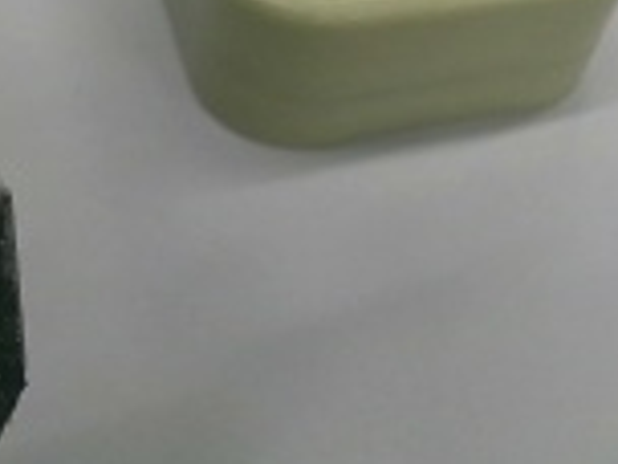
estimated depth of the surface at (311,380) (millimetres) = 143
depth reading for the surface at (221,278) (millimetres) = 151
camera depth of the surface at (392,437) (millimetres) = 140
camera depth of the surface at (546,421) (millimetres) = 146
